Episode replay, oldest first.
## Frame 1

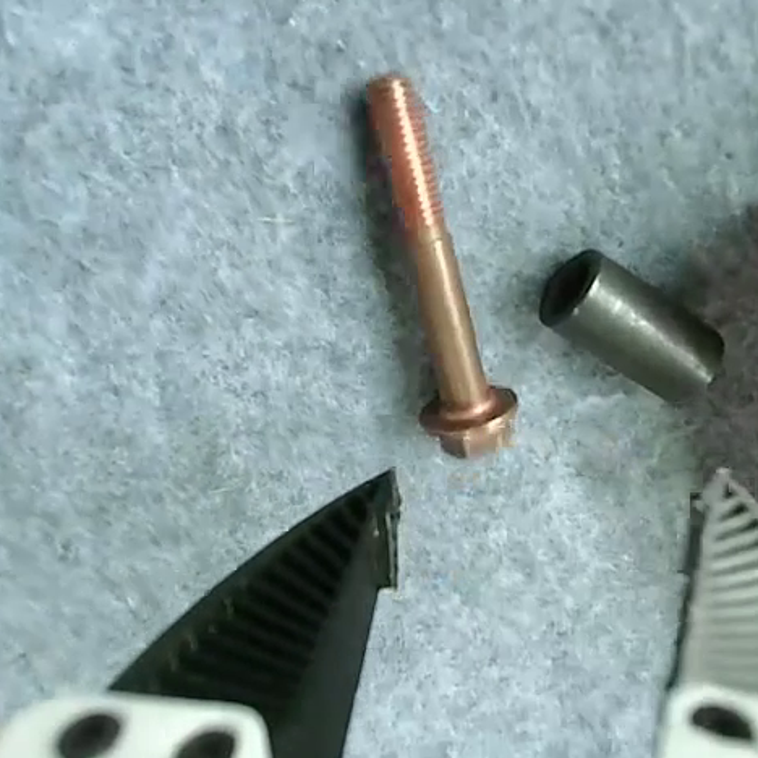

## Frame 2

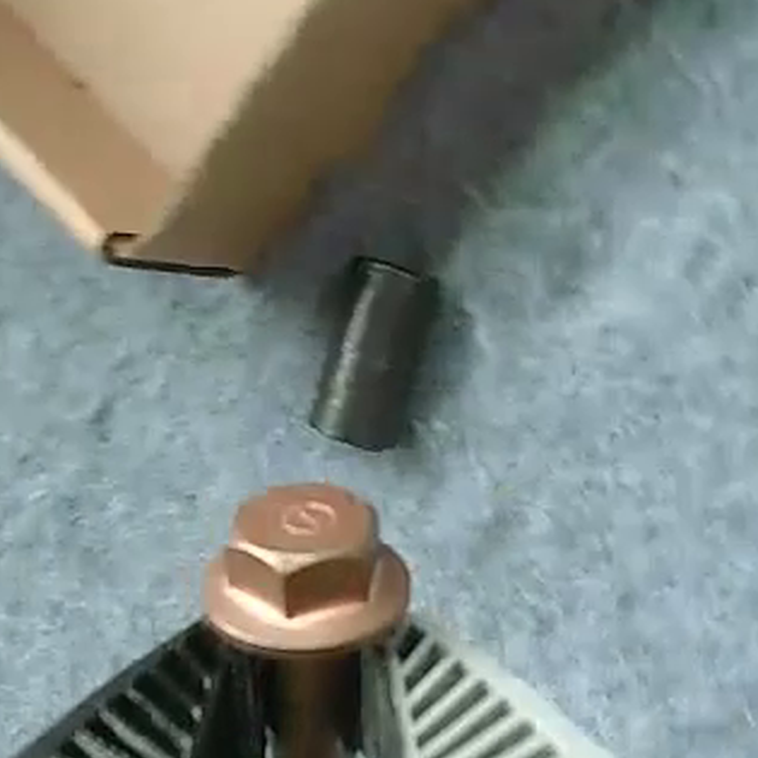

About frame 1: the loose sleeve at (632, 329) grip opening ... 1.7 cm
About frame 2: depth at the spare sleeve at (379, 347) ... 20.2 cm
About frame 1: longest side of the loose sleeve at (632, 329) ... 3.9 cm
